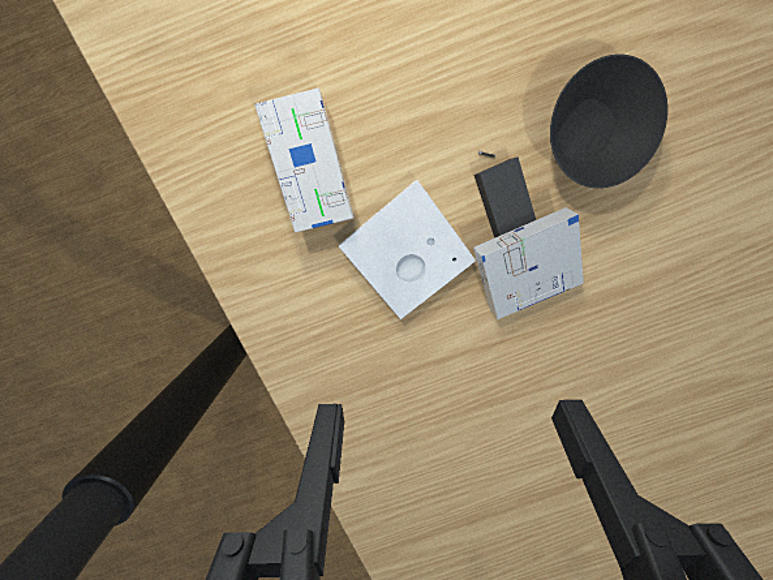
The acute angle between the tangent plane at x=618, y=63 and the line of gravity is 29 deg.
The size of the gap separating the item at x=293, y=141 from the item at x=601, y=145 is 8.3 inches.
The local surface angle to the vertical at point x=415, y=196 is 89 deg.
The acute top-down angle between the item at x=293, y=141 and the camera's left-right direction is 76 deg.
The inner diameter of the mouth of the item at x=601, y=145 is 4.6 inches.
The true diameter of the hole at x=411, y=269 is 1.4 inches.
